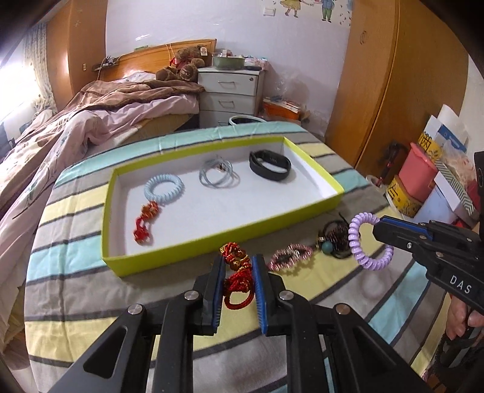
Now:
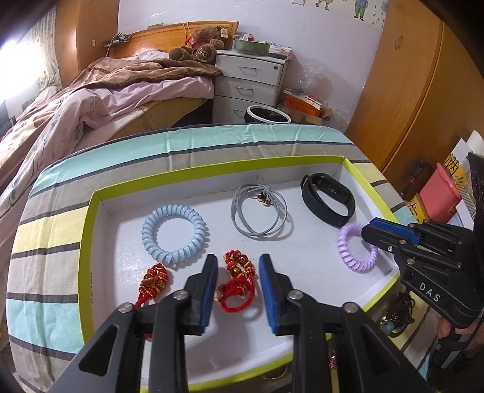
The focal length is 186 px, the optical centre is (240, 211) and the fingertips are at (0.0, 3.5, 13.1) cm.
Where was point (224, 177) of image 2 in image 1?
[196, 156]
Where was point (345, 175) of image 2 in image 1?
[286, 150]
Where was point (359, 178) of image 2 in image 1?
[298, 151]
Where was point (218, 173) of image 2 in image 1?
[190, 154]
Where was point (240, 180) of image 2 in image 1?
[205, 158]
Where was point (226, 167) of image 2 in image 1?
[195, 150]
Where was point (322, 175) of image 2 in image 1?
[265, 150]
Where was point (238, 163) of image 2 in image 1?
[204, 147]
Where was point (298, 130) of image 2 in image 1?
[256, 126]
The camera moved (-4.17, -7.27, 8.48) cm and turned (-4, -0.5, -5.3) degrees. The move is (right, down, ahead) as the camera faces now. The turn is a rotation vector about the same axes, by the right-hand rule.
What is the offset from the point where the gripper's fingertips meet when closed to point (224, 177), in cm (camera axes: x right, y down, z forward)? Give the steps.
In image 1: (196, 156)
Lens distortion: too large to triangulate
Depth by eye ~ 16.9 cm
Right of the camera = (x - centre x) * depth / focal length = (224 - 240) * 16.9 / 186 = -1.5 cm
Down from the camera = (y - centre y) * depth / focal length = (177 - 211) * 16.9 / 186 = -3.1 cm
From the fingertips = (right, down, depth) - fingertips = (-1.5, -3.1, 16.9) - (0.0, 3.5, 13.1) = (-1.5, -6.6, 3.8) cm
If I closed now, would that point be between the fingertips? no
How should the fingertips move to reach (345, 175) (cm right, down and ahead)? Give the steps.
In image 1: (286, 150)
Lens distortion: too large to triangulate
Depth by eye ~ 20.9 cm
Right of the camera ~ 13.5 cm
Down from the camera ~ -4.7 cm
From the fingertips = (right, down, depth) - fingertips = (13.5, -4.7, 20.9) - (0.0, 3.5, 13.1) = (13.5, -8.2, 7.8) cm
If I closed now, would that point be between the fingertips? no
